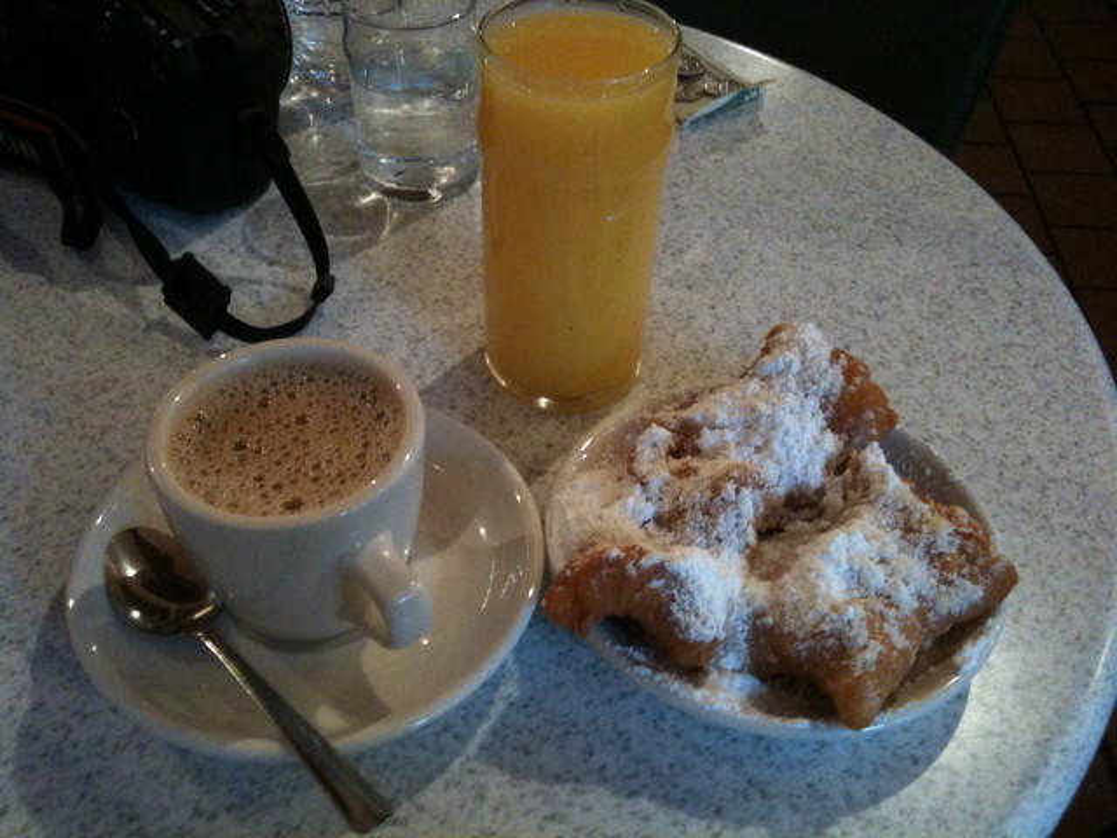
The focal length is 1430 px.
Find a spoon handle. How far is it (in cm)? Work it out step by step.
Pixel: (308, 744)
Edges: (206, 631), (379, 824)
Size in pixels = sqrt((379 - 206)^2 + (824 - 631)^2) = 259 px
Physical size: about 7.5 cm
Distance from the camera = focal length * physical size / size in pixels = 1430 * 7.5 / 259 = 41.4 cm
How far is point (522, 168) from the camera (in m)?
0.490
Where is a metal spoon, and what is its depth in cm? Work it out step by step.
Pixel: (192, 611)
Edges: (116, 538), (381, 821)
Size in pixels = sqrt((381 - 116)^2 + (821 - 538)^2) = 388 px
Physical size: about 12.2 cm
Distance from the camera = focal length * physical size / size in pixels = 1430 * 12.2 / 388 = 45.0 cm
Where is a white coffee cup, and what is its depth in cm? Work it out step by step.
Pixel: (311, 542)
Edges: (206, 364), (388, 646)
Size in pixels = sqrt((388 - 206)^2 + (646 - 364)^2) = 336 px
Physical size: about 10.0 cm
Distance from the camera = focal length * physical size / size in pixels = 1430 * 10.0 / 336 = 42.6 cm
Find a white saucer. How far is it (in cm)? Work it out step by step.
Pixel: (353, 673)
Edges: (98, 686), (541, 561)
Size in pixels = sqrt((541 - 98)^2 + (686 - 561)^2) = 460 px
Physical size: about 14.4 cm
Distance from the camera = focal length * physical size / size in pixels = 1430 * 14.4 / 460 = 44.8 cm
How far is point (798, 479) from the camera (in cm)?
47.4
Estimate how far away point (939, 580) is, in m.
0.439
